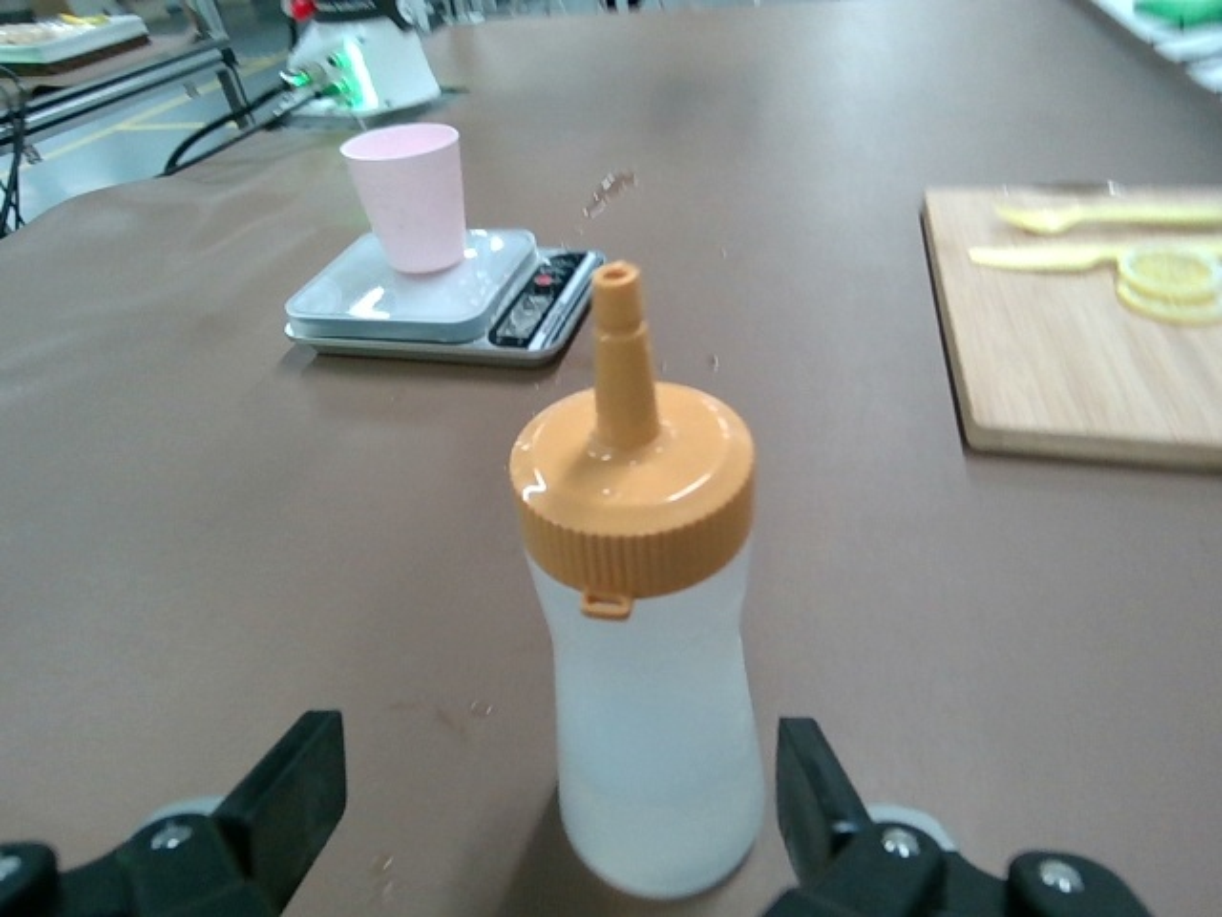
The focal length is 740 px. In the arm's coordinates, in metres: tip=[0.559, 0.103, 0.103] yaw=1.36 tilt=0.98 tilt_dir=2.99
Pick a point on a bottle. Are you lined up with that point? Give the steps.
Bottle: pixel (650, 650)
Going straight down, the gripper lands at: (607, 871)
Offset right in the picture ≈ 0.020 m
Offset up in the picture ≈ 0.005 m
Picture right, in the arm's axes = (cos(yaw), sin(yaw)) = (cos(1.36), sin(1.36)) = (0.209, 0.978)
Picture up, in the arm's axes = (-sin(yaw), cos(yaw)) = (-0.978, 0.209)
Move = offset right × picture right + offset up × picture up = 0.020 × (0.209, 0.978) + 0.005 × (-0.978, 0.209) = (-0.001, 0.021) m
Target = tip + move = (0.559, 0.103) + (-0.001, 0.021) = (0.558, 0.124) m
Distance to move = √((-0.001)² + 0.021²) = 0.021 m
Lined up (within 0.02 m)? 0.021 ≥ 0.02, so no
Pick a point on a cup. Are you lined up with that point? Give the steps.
Cup: pixel (405, 190)
Going straight down, the gripper lands at: (607, 871)
Offset right in the picture ≈ -0.118 m
Offset up in the picture ≈ 0.382 m
Picture right, in the arm's axes = (cos(yaw), sin(yaw)) = (cos(1.36), sin(1.36)) = (0.209, 0.978)
Picture up, in the arm's axes = (-sin(yaw), cos(yaw)) = (-0.978, 0.209)
Move = offset right × picture right + offset up × picture up = -0.118 × (0.209, 0.978) + 0.382 × (-0.978, 0.209) = (-0.398, -0.036) m
Target = tip + move = (0.559, 0.103) + (-0.398, -0.036) = (0.161, 0.067) m
Distance to move = √((-0.398)² + (-0.036)²) = 0.400 m
Lined up (within 0.02 m)? 0.400 ≥ 0.02, so no
